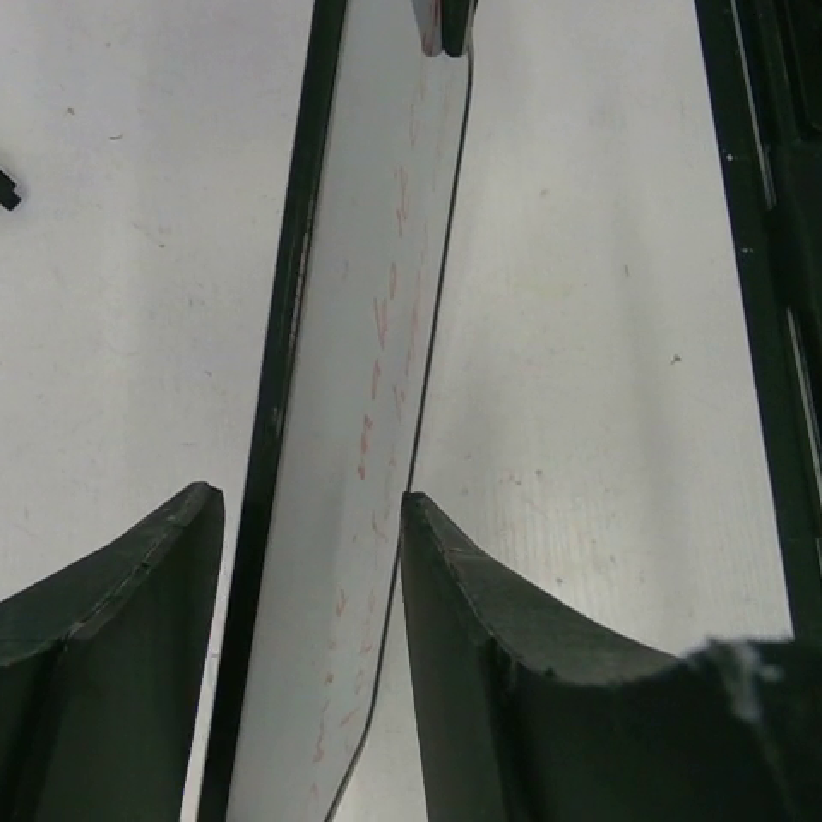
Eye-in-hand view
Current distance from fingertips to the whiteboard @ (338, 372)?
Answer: 1.3 inches
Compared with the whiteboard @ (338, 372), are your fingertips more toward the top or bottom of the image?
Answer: bottom
